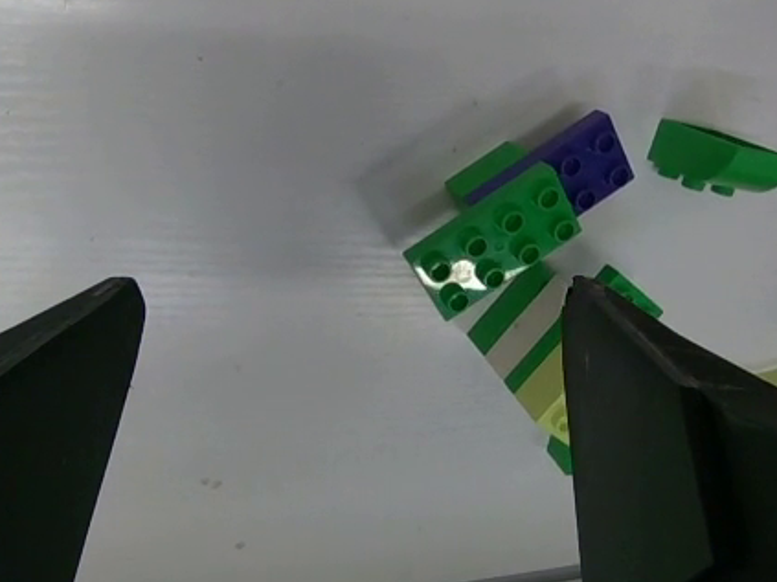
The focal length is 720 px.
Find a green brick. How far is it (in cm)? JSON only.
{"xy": [504, 155], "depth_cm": 28.9}
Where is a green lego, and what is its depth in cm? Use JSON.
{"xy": [695, 155], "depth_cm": 29.2}
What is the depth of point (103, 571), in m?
0.320
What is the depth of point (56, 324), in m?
0.113
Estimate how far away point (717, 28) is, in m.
0.303
